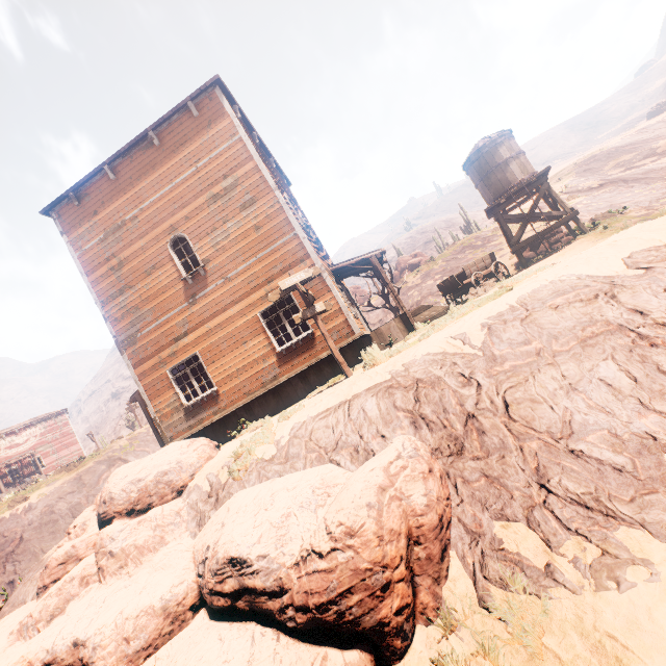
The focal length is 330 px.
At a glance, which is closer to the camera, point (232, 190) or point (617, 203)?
point (232, 190)

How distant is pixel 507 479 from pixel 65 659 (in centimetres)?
605

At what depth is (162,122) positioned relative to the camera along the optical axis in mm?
11938

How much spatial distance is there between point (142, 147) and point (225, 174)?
3.53m

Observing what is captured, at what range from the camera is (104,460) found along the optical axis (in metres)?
28.1

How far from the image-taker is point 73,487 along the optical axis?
2547cm

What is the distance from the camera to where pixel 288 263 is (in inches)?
442

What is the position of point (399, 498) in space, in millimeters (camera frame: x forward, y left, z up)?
(3771, -748, -1880)

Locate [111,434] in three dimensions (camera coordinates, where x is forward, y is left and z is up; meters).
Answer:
(59.56, 39.55, -18.15)

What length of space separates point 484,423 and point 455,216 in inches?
2732

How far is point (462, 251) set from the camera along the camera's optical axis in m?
32.0

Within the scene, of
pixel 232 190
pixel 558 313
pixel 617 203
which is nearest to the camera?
pixel 558 313

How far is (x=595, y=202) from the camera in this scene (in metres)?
27.7

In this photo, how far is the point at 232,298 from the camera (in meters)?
11.6

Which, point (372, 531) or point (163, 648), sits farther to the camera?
point (163, 648)

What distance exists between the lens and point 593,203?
2767 cm

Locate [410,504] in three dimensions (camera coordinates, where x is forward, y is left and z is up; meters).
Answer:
(3.75, -0.87, -1.93)

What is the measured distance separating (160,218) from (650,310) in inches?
531

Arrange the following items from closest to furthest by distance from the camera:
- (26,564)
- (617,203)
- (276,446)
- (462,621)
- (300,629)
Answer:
(462,621) < (300,629) < (276,446) < (26,564) < (617,203)

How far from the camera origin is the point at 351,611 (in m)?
3.16

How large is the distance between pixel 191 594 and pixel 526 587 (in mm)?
4365

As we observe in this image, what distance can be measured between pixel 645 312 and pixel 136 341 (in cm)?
1374

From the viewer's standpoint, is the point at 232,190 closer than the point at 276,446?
No
